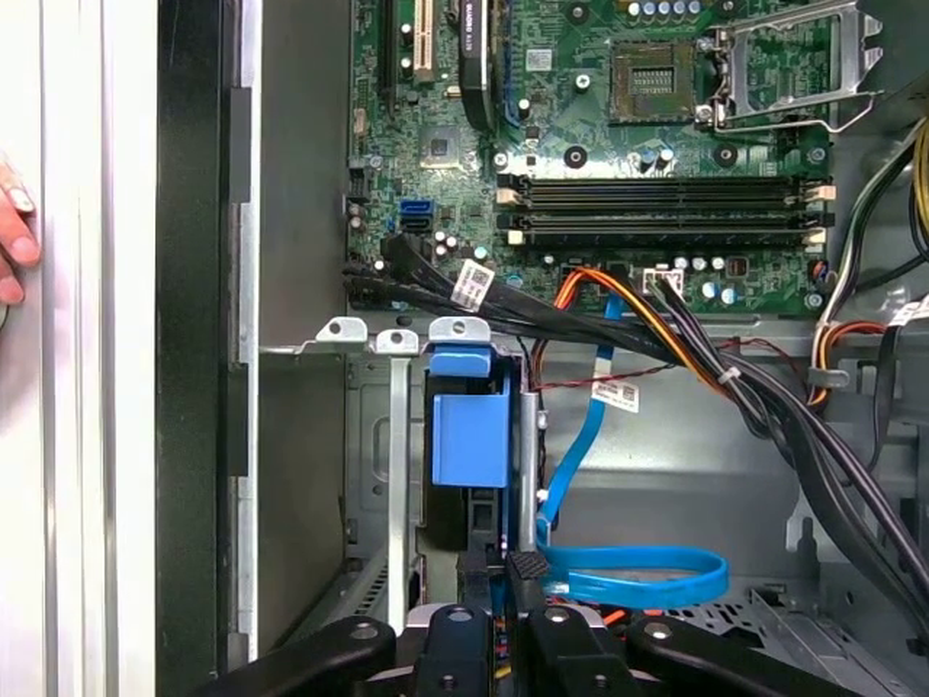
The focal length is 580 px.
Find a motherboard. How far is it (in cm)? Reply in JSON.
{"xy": [543, 138], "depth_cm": 30.1}
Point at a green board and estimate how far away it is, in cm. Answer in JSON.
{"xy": [549, 50], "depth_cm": 30.0}
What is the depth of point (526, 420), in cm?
17.5
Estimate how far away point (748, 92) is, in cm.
28.9
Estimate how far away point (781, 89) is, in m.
0.287
